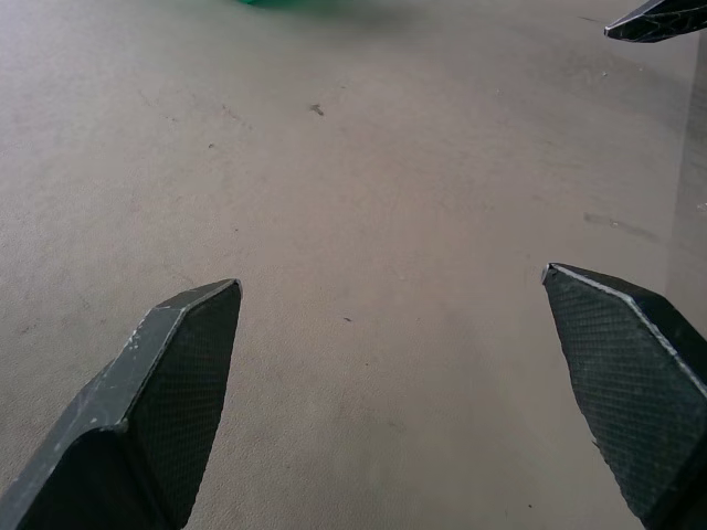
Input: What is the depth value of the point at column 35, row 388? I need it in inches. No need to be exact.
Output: 4in
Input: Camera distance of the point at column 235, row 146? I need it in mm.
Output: 173mm
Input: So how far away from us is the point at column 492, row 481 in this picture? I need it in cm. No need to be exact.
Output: 11cm
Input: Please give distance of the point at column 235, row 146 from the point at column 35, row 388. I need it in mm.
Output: 108mm
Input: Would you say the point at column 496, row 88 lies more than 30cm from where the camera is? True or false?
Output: false
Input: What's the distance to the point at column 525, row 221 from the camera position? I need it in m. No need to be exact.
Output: 0.17m
